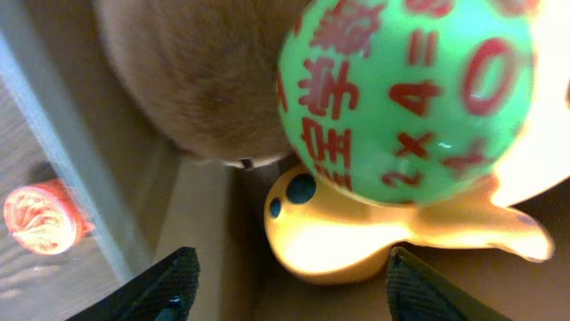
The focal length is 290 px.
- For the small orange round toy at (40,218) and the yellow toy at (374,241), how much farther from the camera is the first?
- approx. 9.1 centimeters
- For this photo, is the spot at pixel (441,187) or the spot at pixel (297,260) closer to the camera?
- the spot at pixel (441,187)
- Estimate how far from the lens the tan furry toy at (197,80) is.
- approx. 8.7 centimeters
